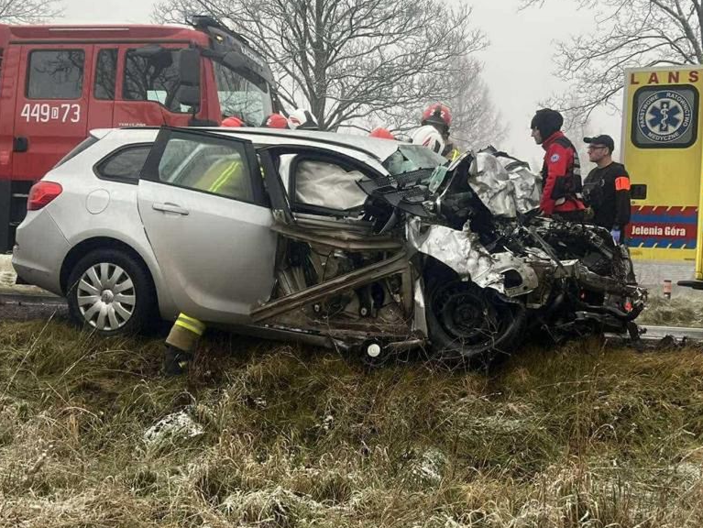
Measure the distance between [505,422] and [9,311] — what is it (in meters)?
4.55

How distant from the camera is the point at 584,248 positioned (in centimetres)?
545

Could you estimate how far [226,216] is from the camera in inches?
205

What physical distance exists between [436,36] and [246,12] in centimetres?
465

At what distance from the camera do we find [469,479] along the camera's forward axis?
141 inches

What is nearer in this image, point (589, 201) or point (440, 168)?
point (440, 168)

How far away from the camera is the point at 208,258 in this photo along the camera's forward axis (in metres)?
5.23

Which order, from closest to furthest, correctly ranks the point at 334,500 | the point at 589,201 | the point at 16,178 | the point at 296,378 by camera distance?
1. the point at 334,500
2. the point at 296,378
3. the point at 589,201
4. the point at 16,178

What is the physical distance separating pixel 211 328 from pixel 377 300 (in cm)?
120

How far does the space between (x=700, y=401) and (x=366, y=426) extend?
1725mm

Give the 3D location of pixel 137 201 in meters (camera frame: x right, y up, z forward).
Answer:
(-1.41, 0.41, 5.46)

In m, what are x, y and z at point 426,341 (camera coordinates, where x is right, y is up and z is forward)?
(0.43, -0.44, 4.71)

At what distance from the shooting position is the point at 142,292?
212 inches

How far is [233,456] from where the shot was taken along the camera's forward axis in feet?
12.5

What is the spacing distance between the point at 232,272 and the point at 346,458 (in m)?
1.78

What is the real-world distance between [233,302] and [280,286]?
12.8 inches

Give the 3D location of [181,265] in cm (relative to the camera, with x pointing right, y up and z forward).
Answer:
(-109, -1, 528)

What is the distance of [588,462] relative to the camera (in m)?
3.56

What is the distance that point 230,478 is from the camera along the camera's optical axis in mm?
3591

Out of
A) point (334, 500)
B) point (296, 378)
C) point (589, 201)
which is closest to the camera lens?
point (334, 500)

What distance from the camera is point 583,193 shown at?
21.2ft

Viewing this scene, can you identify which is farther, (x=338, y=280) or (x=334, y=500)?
(x=338, y=280)

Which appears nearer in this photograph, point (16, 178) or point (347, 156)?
point (347, 156)
